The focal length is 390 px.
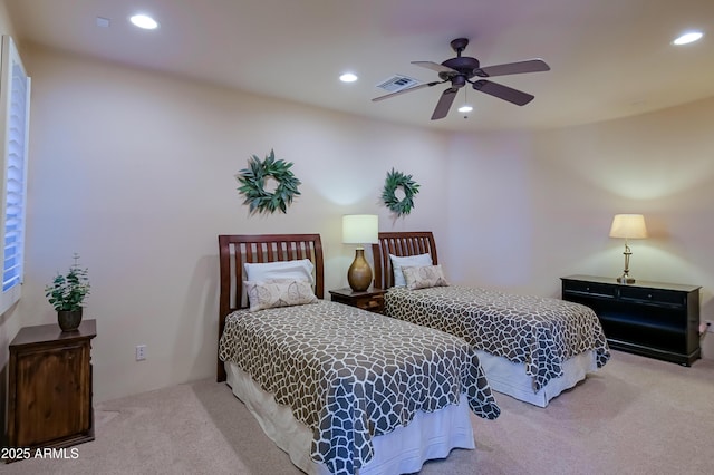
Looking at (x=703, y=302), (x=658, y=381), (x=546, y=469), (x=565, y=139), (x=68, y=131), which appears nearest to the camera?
(x=546, y=469)

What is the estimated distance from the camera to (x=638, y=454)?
7.97 ft

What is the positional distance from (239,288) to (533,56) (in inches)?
126

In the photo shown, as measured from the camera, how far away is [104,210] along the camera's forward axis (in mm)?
3154

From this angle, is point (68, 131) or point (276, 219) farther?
point (276, 219)

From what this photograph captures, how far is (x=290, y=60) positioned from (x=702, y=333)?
4.96 meters

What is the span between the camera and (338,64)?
3.22 m

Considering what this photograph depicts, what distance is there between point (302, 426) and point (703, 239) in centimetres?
461

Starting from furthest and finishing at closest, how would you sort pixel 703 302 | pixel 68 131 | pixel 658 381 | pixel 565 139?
pixel 565 139
pixel 703 302
pixel 658 381
pixel 68 131

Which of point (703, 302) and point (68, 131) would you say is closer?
point (68, 131)

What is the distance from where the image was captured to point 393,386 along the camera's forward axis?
6.88ft

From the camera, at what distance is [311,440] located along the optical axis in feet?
6.93

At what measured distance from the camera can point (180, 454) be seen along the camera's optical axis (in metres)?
2.41

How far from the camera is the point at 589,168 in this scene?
5.01m

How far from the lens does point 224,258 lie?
3.57m

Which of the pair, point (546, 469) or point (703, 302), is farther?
point (703, 302)

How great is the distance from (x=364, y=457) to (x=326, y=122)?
11.5 feet

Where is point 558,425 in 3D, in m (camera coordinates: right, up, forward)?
(1.42, -1.33, 2.78)

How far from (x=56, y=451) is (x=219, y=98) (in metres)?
2.97

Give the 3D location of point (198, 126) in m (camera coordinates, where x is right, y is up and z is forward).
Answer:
(-1.45, 1.01, 3.60)

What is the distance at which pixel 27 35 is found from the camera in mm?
2738

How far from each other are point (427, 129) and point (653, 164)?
2.67 meters

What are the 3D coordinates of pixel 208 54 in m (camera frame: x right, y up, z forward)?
(-1.14, 1.41, 3.03)
